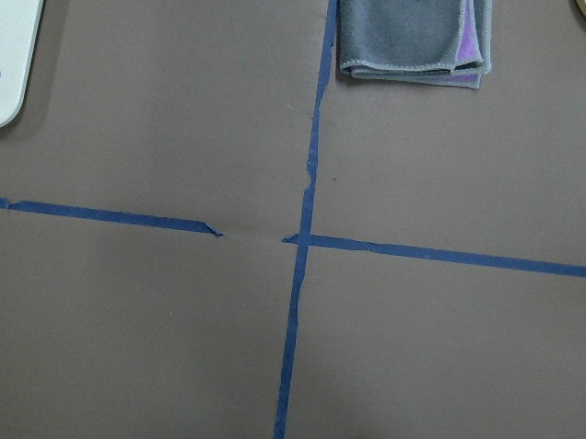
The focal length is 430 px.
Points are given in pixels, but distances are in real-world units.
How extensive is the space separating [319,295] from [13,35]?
0.361 meters

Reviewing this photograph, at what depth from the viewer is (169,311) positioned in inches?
14.97

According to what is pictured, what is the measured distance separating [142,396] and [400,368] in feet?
0.756

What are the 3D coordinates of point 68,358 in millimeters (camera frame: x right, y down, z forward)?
(-199, 124, 379)

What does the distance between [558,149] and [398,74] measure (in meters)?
0.162

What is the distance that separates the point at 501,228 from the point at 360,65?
0.193m

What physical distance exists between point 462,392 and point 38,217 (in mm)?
411

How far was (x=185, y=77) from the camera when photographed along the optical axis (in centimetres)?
38.5

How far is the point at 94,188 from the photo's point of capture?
0.382 metres

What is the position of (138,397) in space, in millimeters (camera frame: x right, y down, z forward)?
(-137, 158, 379)

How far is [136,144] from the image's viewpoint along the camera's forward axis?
0.383m

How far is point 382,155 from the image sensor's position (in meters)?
0.384

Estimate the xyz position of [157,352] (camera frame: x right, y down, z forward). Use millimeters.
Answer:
(-121, 119, 379)

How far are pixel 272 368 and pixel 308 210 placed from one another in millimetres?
145

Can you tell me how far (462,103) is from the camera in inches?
15.17

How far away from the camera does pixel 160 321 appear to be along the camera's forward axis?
38.0 cm

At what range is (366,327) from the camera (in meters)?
0.381

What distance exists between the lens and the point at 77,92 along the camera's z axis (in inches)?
15.12
